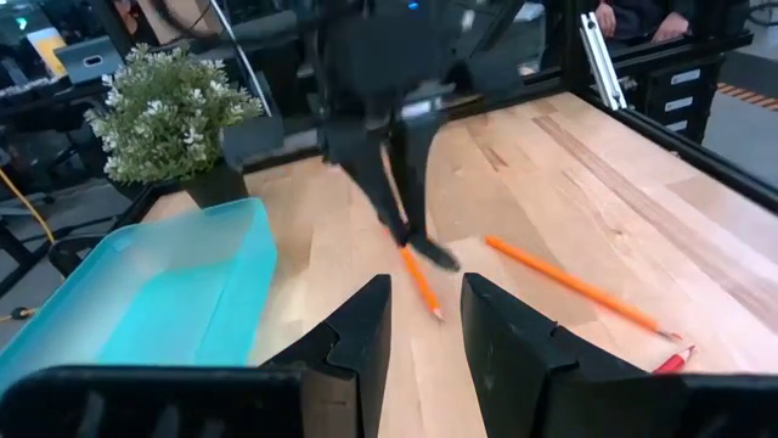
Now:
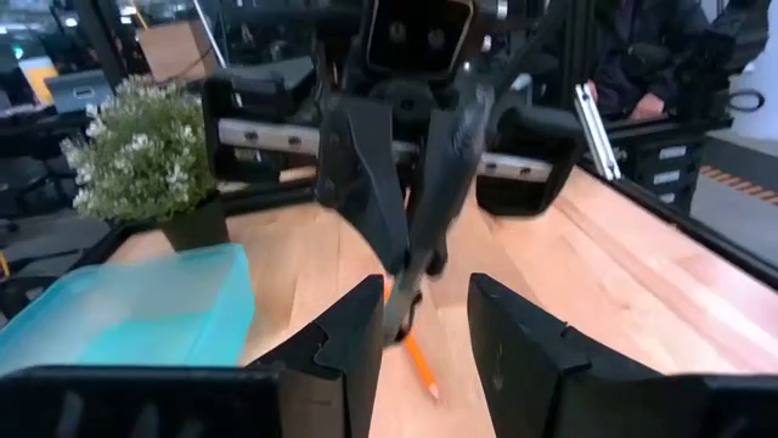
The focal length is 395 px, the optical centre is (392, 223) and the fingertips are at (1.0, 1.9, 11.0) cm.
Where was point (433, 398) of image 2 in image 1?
[437, 318]
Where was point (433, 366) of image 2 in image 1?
[435, 291]
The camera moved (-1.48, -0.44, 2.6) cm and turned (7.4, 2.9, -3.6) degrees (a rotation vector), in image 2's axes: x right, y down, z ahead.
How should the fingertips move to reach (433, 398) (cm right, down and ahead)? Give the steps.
Same point in image 1: (437, 318)
Lens distortion: small
Corrected for the turn = (437, 318) rotated by (-7.4, -2.9, 3.6) degrees = (410, 376)
Shift in x = 410 - 433 = -23 px
Pixels from centre = 410 - 392 = 18 px
Depth = (focal length × move right - pixels from centre × move ahead) / shift = (395 × (-1.48) - 18 × 2.6) / (-23) = (-584.6 - 46.8) / (-23) = -631.4 / (-23) = 27.5 cm
Right of the camera = (x - centre x) × depth / focal length = (433 - 392) × 27.5 / 395 = 2.9 cm
Down from the camera = (y - centre y) × depth / focal length = (398 - 223) × 27.5 / 395 = 12.2 cm
From the fingertips = (right, down, depth) - fingertips = (2.9, 12.2, 27.5) - (1.0, 1.9, 11.0) = (1.9, 10.3, 16.5) cm
If I closed now, would that point be between the fingertips? no
